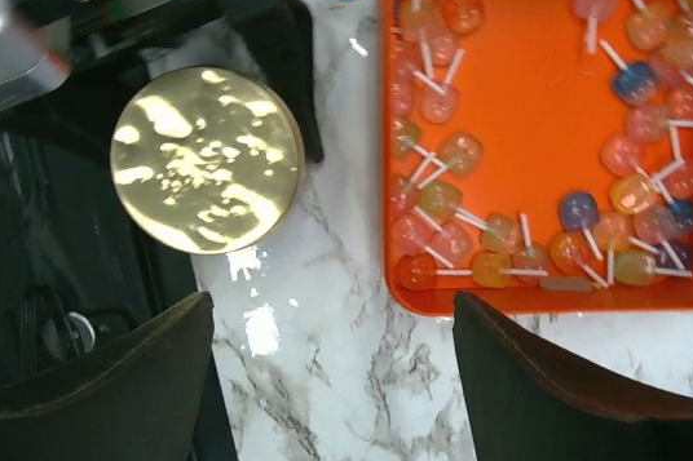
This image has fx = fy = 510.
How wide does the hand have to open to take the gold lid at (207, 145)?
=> Best guess: 0.082 metres.
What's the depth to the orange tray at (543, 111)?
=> Close to 0.284 metres.
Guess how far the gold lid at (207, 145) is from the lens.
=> The depth is 0.220 metres.
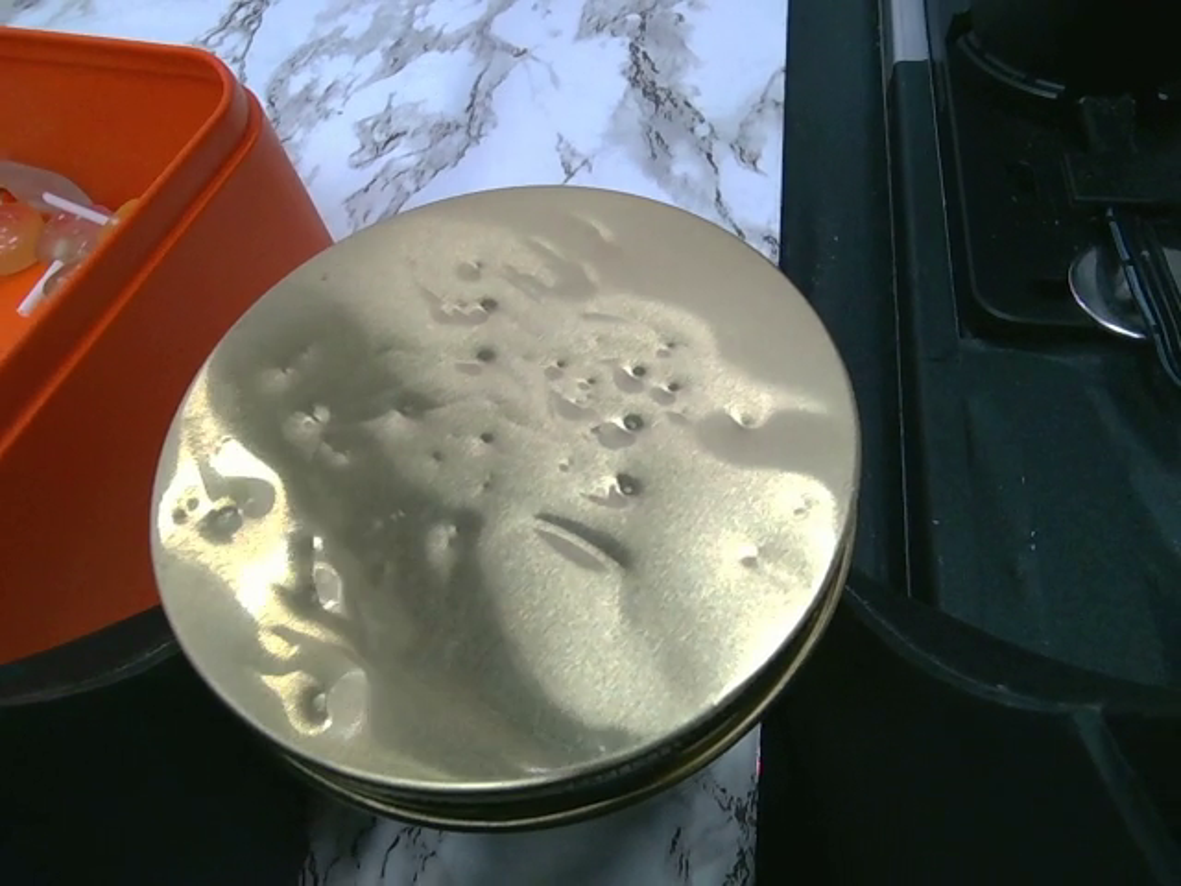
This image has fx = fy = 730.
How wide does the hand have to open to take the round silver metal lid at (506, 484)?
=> Best guess: 0.077 metres.
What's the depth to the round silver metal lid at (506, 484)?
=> Close to 0.078 metres.
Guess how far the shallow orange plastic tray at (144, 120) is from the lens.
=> The depth is 0.174 metres.
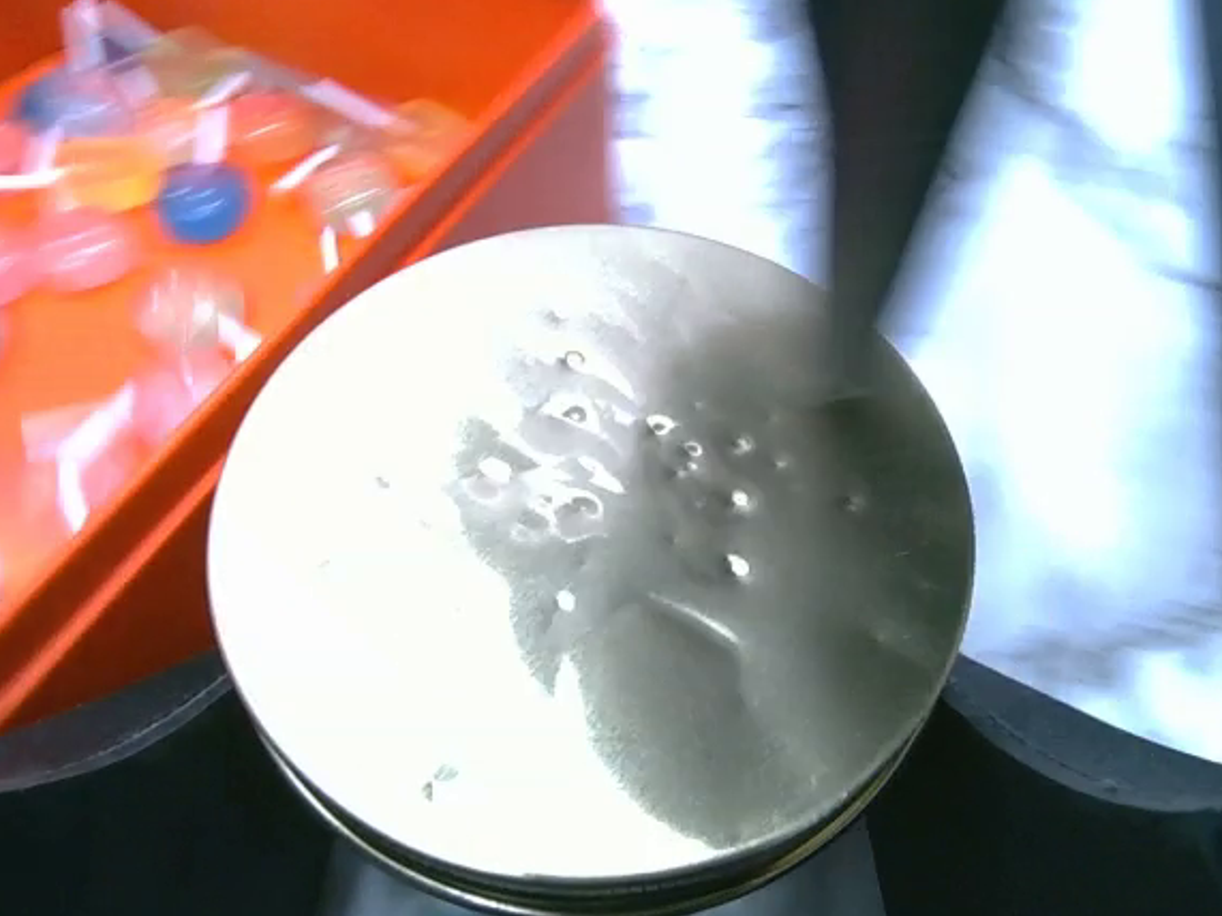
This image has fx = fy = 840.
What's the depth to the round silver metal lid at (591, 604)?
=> Close to 0.081 metres.
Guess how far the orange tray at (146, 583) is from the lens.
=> The depth is 0.107 metres.
